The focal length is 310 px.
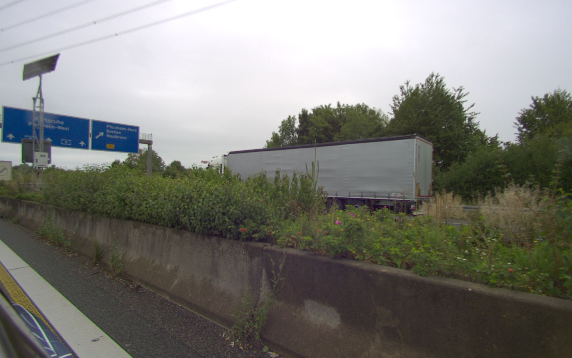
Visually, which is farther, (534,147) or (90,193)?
(534,147)

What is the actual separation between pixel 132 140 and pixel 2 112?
49.6 ft

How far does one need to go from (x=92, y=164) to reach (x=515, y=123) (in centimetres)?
3140

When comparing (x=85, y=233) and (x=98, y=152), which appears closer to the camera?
(x=85, y=233)

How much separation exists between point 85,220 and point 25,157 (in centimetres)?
1165

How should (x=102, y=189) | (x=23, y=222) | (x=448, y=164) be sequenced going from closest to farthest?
(x=102, y=189)
(x=23, y=222)
(x=448, y=164)

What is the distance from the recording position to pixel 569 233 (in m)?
2.77

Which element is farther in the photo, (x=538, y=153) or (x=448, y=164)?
(x=538, y=153)

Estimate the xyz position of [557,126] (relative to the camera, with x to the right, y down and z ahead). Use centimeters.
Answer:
(1915, -360, 2174)

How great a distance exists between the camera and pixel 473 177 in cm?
1977

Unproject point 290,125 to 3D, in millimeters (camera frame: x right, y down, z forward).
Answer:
(664, -7183, 42103)

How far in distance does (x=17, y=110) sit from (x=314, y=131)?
119 feet

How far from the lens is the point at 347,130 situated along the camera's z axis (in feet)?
103

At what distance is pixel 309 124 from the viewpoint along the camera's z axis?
1565 inches

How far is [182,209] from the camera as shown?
163 inches

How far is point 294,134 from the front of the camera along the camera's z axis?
42546mm

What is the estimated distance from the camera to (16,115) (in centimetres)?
3718

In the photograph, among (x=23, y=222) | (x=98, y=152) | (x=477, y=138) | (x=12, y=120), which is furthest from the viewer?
(x=98, y=152)

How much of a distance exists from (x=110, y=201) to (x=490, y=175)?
21.4 metres

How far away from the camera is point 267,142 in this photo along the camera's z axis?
4843 centimetres

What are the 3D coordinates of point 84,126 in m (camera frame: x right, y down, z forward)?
(-28.19, -7.19, 42.72)

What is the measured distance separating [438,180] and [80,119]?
46.4m

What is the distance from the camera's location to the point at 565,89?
2332cm
